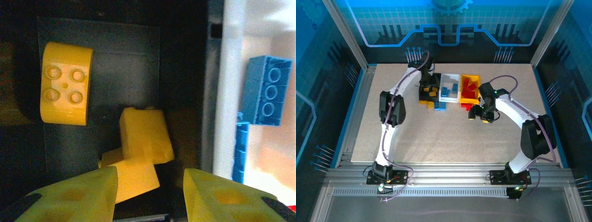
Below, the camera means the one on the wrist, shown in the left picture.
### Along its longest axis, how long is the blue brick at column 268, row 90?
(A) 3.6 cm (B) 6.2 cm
B

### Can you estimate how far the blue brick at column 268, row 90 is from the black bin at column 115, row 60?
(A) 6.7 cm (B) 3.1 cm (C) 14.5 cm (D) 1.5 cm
C

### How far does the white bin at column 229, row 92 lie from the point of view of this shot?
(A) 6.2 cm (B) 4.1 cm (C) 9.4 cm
C

